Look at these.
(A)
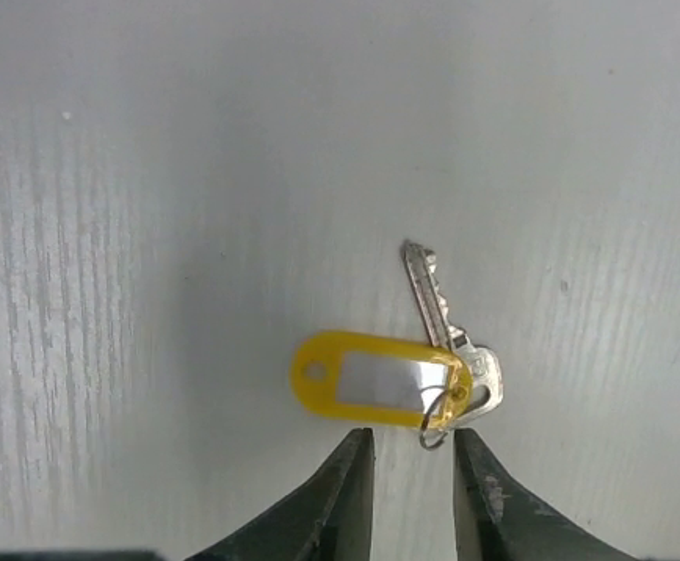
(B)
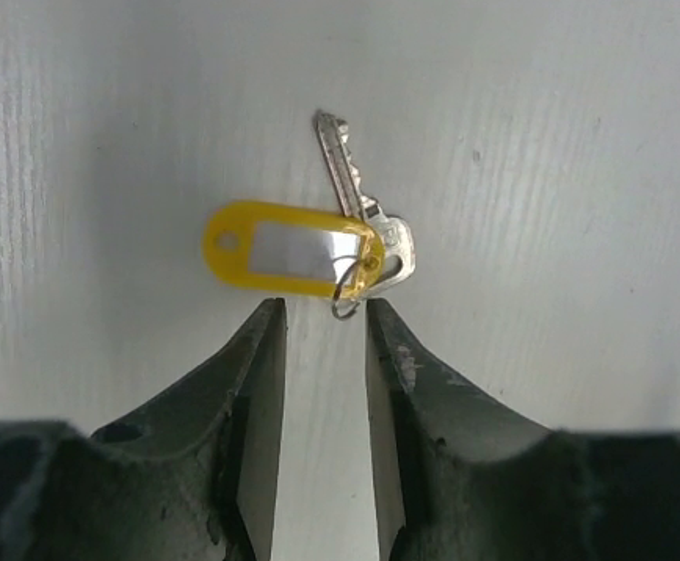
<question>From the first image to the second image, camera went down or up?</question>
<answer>Down.</answer>
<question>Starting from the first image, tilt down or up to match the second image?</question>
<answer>Down.</answer>
